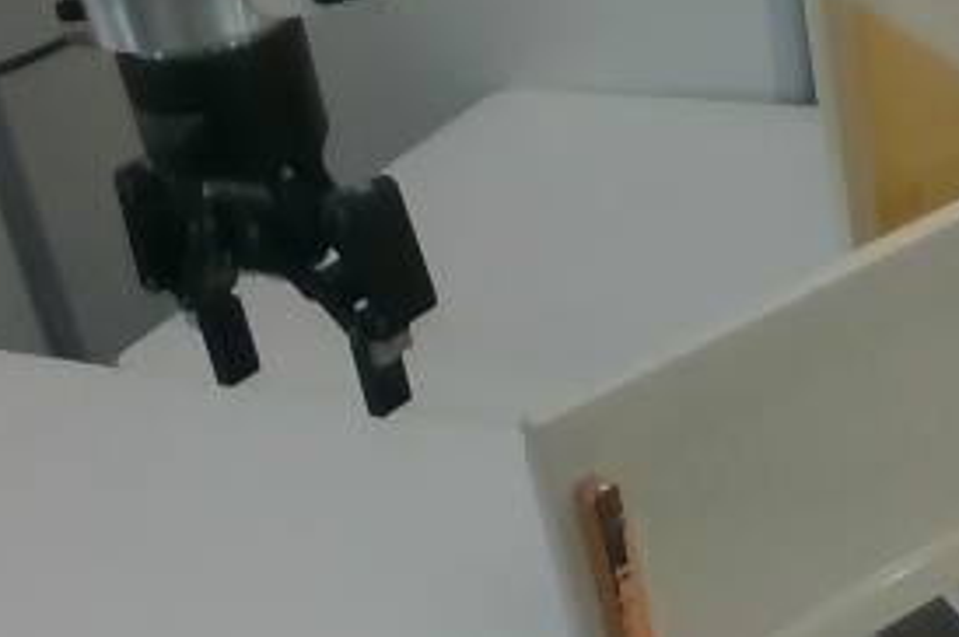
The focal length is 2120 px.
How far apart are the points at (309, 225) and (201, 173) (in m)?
0.05
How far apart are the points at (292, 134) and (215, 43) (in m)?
0.05
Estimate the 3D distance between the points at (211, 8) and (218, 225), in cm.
10.6
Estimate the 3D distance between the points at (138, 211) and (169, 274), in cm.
3.2
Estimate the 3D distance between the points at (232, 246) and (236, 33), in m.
0.10
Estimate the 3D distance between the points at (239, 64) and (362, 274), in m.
0.09
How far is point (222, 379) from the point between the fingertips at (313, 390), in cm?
4.6
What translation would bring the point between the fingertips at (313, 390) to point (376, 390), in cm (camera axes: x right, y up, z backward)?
3.5, -0.3, 3.8
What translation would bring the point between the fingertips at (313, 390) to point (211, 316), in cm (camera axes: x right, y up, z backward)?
-4.5, 3.3, 0.0
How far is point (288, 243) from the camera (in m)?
0.88
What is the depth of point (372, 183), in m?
0.86
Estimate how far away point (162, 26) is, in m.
0.81
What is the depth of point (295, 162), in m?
0.86
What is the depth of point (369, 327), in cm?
88.3
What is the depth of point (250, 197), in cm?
87.8
